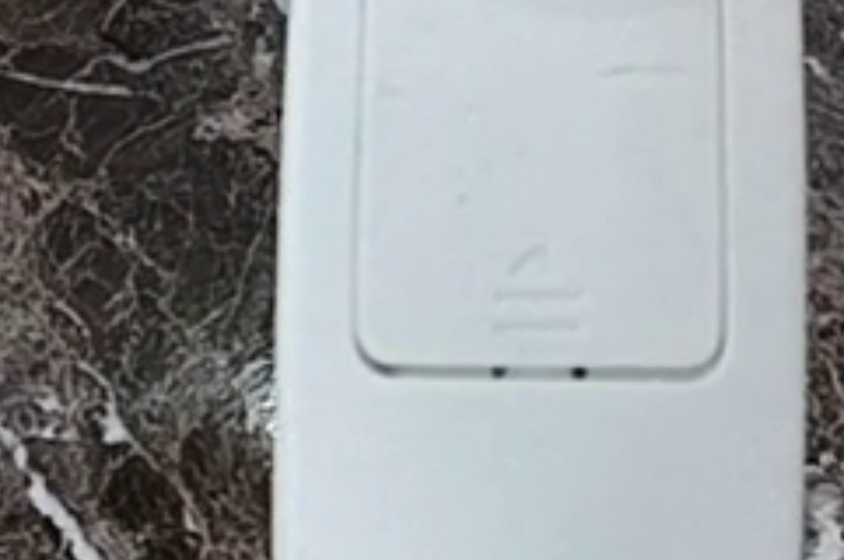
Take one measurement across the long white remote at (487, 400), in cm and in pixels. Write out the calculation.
Actual size ≈ 3.4 cm
Opposite edges: (277, 398), (799, 404)
Apparent size = √((799 - 277)² + (404 - 398)²) = 522 px
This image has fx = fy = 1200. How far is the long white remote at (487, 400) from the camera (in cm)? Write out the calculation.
Depth = focal length × actual size / apparent size = 1200 × 3.4 / 522 = 7.8 cm
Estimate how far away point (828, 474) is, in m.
0.301
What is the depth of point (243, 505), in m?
0.285
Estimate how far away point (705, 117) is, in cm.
7.8
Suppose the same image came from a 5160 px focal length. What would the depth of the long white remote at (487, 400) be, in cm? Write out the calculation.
Depth = focal length × actual size / apparent size = 5160 × 3.4 / 522 = 33.6 cm
